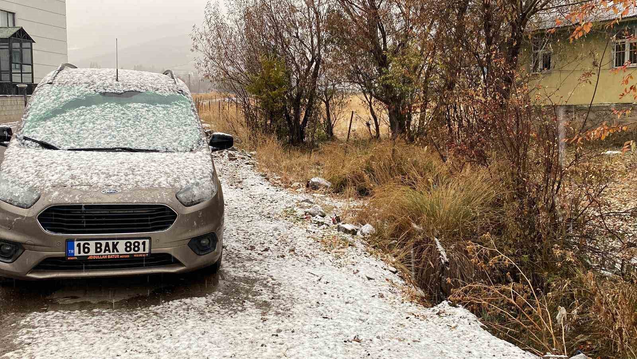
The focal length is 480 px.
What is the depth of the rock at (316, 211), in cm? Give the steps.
Endpoints: (305, 211), (325, 212)
Physical size ≈ 28.7 cm
Apparent size = sqrt((325 - 305)^2 + (212 - 211)^2) = 20 px
Distance = focal length * physical size / apparent size = 480 * 28.7 / 20 = 688.8 cm
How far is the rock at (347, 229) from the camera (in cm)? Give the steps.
Endpoints: (337, 226), (358, 230)
Physical size ≈ 27.6 cm
Apparent size = sqrt((358 - 337)^2 + (230 - 226)^2) = 21 px
Distance = focal length * physical size / apparent size = 480 * 27.6 / 21 = 630.9 cm
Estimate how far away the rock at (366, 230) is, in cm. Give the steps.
Endpoints: (357, 230), (375, 230)
Physical size ≈ 22.9 cm
Apparent size = 375 - 357 = 18 px
Distance = focal length * physical size / apparent size = 480 * 22.9 / 18 = 610.7 cm
